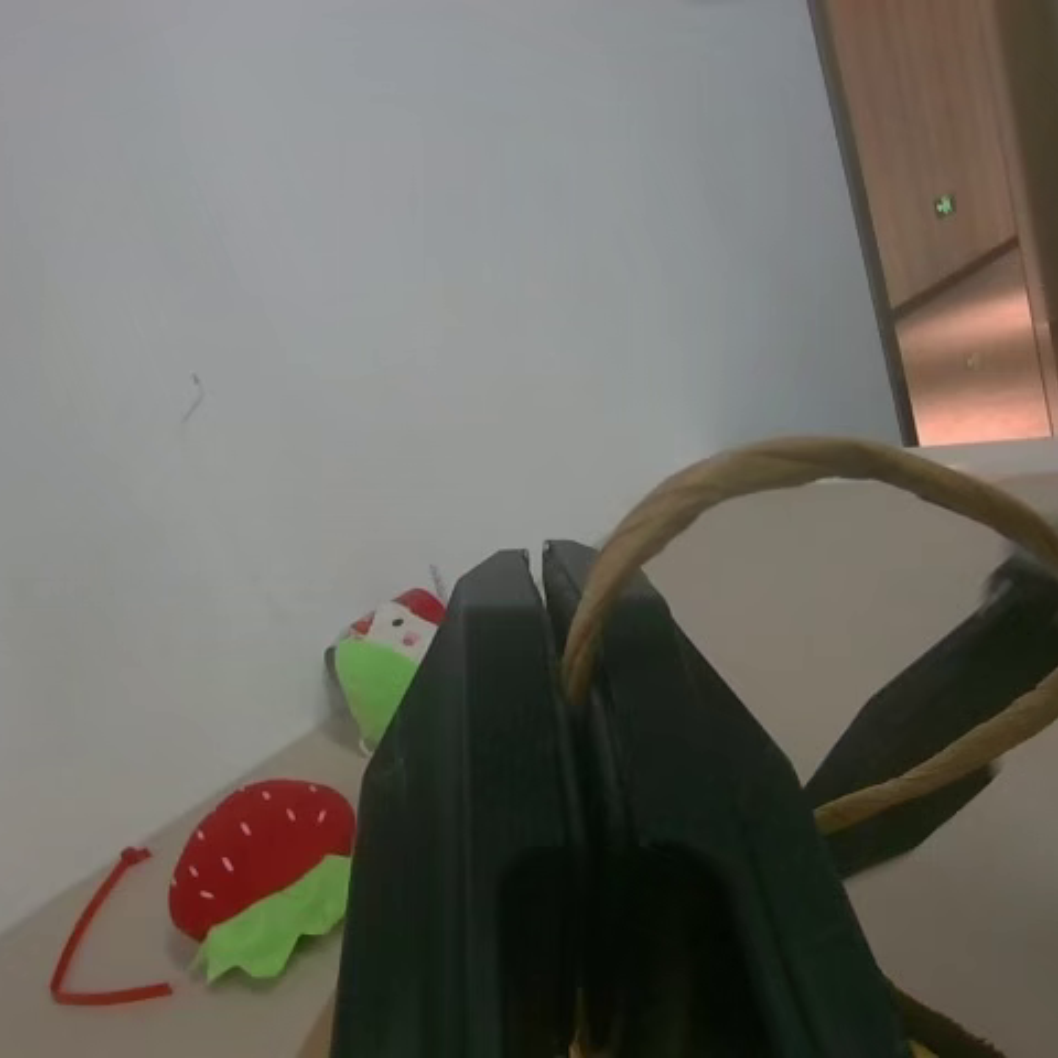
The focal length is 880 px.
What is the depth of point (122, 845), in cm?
53.9
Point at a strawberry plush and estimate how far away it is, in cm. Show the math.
Position in the image: (258, 882)
Edge pixels: (262, 783), (262, 977)
Apparent size = 977 - 783 = 194 px
Physical size ≈ 9.2 cm
Depth = focal length × physical size / apparent size = 880 × 9.2 / 194 = 41.7 cm
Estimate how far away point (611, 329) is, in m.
0.827
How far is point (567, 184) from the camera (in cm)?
80.6
